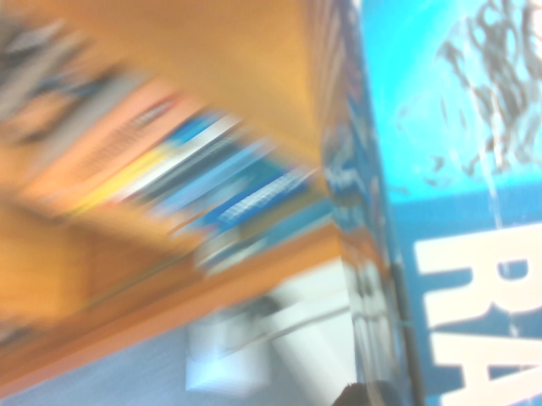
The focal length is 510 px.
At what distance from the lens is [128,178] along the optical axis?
0.385m

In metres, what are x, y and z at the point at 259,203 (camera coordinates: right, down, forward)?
(-0.010, 0.005, 0.411)

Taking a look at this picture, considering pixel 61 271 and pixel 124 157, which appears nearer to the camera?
pixel 124 157

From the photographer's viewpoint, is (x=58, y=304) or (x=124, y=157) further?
(x=58, y=304)

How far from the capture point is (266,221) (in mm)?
419

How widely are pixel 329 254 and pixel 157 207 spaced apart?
0.145 meters

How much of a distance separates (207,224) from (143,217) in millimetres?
53

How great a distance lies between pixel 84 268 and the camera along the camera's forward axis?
20.83 inches

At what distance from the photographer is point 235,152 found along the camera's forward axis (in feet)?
1.226

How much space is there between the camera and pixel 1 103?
1.091 feet

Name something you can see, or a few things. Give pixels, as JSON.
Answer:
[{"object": "cover", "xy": [461, 211]}]

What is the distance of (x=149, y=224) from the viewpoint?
437mm

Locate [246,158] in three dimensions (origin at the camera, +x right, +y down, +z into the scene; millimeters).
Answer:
(-19, -29, 379)

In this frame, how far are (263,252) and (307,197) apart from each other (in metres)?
0.064

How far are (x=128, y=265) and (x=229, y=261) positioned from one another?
0.119 m

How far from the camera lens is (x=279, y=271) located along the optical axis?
422 millimetres

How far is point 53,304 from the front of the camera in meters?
0.504
